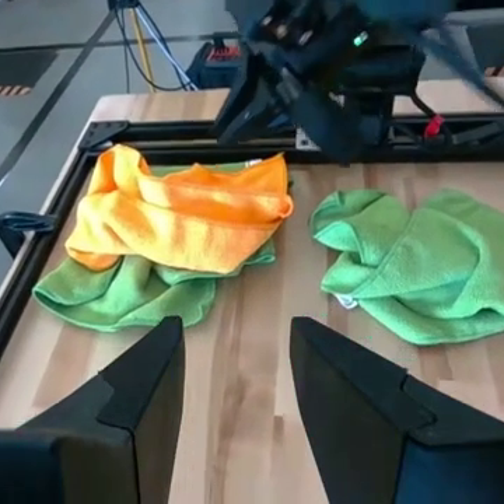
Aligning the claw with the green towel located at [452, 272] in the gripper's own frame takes 21.2 centimeters to the right and 9.2 centimeters down.
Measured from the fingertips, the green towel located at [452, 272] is 35.6 centimeters away.
